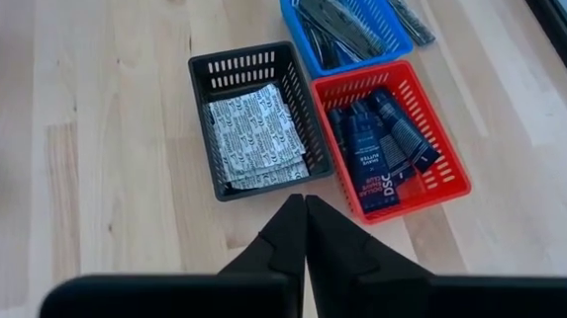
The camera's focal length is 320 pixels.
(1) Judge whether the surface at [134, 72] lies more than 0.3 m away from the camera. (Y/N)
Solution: Y
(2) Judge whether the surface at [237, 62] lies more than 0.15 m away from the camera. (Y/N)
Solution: Y
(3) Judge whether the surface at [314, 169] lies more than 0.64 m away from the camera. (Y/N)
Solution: N
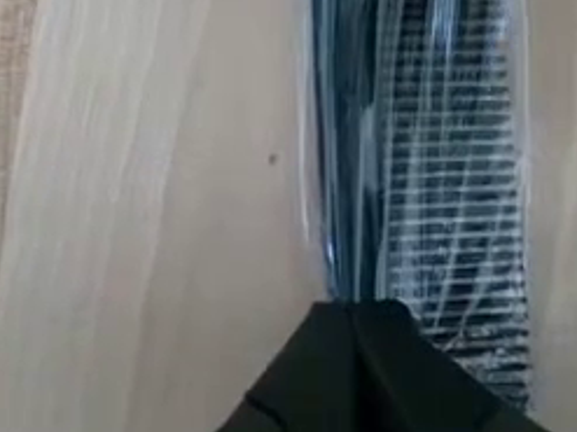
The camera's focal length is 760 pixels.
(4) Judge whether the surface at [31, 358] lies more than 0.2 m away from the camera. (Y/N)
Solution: N
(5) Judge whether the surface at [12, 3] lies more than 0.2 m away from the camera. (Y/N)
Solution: N
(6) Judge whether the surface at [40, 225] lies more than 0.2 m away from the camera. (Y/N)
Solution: N
